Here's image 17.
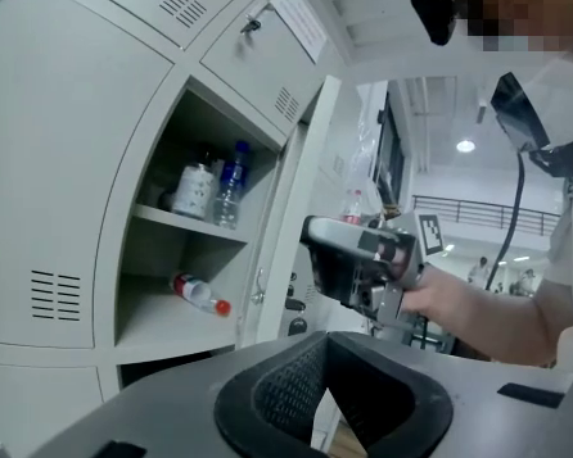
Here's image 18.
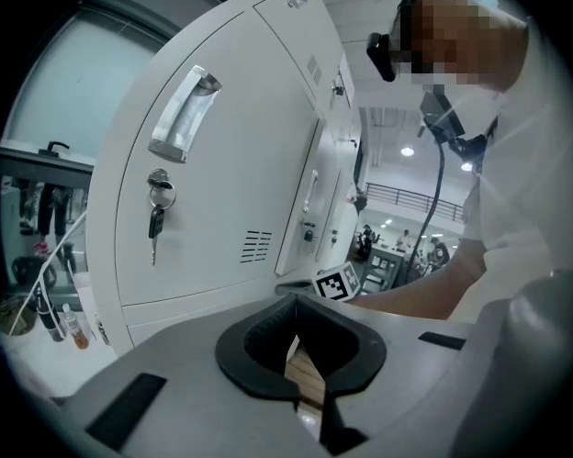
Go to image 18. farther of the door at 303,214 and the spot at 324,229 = the spot at 324,229
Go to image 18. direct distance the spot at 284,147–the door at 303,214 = 16.6 cm
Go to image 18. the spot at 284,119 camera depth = 21.5 cm
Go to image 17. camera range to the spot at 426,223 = 20.0 cm
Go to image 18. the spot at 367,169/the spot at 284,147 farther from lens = the spot at 367,169
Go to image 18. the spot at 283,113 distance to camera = 20.9 cm
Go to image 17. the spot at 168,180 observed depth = 58.2 cm
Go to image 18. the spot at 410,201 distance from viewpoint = 444.4 cm
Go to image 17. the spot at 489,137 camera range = 291.9 cm
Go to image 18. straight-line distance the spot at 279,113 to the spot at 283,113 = 1.4 cm
